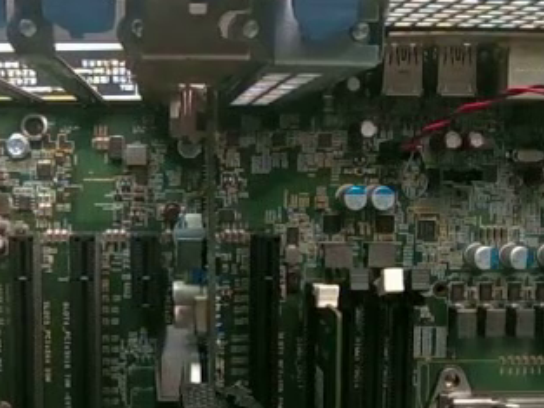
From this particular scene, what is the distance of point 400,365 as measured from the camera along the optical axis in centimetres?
24.7

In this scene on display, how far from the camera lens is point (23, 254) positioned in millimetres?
217

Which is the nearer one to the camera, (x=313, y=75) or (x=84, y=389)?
(x=313, y=75)

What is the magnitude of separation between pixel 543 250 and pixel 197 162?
12.5 cm

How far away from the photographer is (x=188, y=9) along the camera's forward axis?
12.2cm

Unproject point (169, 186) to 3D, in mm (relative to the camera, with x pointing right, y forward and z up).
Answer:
(-36, 233, 6)

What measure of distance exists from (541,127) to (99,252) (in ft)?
0.523

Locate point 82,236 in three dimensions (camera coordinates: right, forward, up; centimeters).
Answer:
(-6.4, 22.5, -1.1)

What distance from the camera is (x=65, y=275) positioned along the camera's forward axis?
0.229 meters

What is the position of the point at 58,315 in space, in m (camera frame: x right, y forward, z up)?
(-0.074, 0.229, -0.038)

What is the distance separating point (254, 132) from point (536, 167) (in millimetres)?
100

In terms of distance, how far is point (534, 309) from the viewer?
25.2 centimetres

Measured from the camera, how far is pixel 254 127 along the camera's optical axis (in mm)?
237

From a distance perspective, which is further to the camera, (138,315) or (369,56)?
(138,315)

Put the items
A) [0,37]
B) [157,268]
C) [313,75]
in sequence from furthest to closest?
[157,268] → [313,75] → [0,37]

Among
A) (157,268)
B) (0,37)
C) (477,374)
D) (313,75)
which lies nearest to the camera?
(0,37)

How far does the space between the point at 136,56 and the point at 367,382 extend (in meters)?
0.161

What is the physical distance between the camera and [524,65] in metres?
0.220

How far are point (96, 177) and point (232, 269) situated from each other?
0.185 feet

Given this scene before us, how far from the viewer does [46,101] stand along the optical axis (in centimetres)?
22.3

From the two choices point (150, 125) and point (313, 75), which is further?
point (150, 125)

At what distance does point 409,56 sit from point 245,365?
11.8 centimetres

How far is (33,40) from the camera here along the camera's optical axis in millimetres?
120
